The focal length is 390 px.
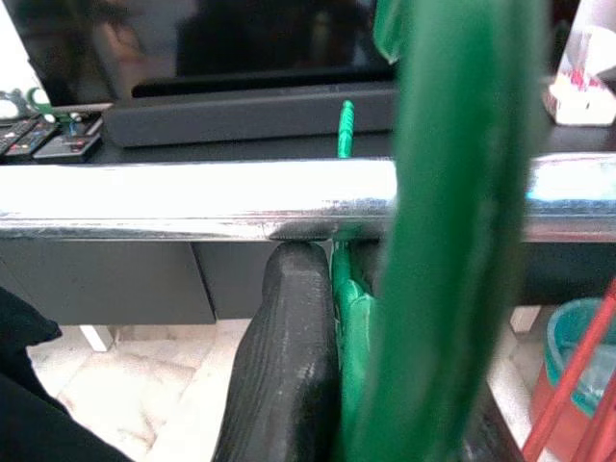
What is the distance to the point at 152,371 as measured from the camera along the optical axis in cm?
102.0

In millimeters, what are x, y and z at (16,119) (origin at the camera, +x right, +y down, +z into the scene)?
(-649, -246, 851)

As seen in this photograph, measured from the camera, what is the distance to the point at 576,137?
2.321 ft

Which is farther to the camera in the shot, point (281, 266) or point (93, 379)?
point (93, 379)

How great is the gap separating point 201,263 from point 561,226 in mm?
727

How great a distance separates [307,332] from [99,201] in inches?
2.28

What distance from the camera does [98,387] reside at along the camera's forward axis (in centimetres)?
99.0

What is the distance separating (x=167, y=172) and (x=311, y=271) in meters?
0.04

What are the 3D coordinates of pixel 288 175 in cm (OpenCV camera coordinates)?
(-0.5, -1.2, 8.5)

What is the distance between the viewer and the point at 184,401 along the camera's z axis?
3.127 ft

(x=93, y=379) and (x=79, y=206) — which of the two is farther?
(x=93, y=379)

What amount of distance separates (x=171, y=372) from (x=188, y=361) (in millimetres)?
47

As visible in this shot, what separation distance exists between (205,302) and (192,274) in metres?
0.08

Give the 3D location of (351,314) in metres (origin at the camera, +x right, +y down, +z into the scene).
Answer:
(0.007, 0.014, 0.067)

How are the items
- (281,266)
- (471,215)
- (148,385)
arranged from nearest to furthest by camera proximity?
(471,215)
(281,266)
(148,385)

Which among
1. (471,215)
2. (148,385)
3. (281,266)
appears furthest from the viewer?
(148,385)

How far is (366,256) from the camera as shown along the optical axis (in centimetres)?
8.3

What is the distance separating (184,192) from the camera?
8.5 cm

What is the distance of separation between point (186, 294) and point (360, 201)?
30.96 inches

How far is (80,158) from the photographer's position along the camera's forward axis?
713 millimetres

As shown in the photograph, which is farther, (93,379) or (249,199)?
(93,379)

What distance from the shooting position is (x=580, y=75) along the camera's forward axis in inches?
30.38

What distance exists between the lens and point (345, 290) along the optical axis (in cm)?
7.7
